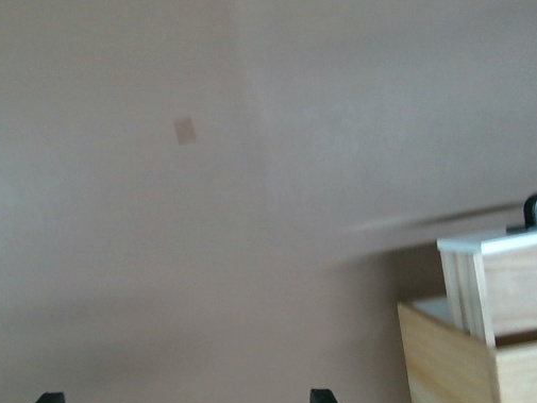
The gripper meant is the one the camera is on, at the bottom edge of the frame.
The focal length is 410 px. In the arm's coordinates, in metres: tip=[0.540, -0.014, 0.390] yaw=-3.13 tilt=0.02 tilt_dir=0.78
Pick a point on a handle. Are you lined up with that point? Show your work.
Handle: at (533, 205)
Spot straight below the gripper: (212, 259)
Gap right in the picture ≈ 0.318 m
Gap up in the picture ≈ 0.067 m
Picture right, in the arm's axes = (cos(yaw), sin(yaw)) = (cos(-3.13), sin(-3.13)) = (-1.000, -0.012)
Picture up, in the arm's axes = (-sin(yaw), cos(yaw)) = (0.012, -1.000)
Move = gap right × picture right + gap up × picture up = 0.318 × (-1.000, -0.012) + 0.067 × (0.012, -1.000) = (-0.317, -0.071) m
Target = tip + move = (0.540, -0.014) + (-0.317, -0.071) = (0.223, -0.085) m
Length of the move = √((-0.317)² + (-0.071)²) = 0.325 m
Lined up (within 0.02 m)? 0.325 ≥ 0.02, so no
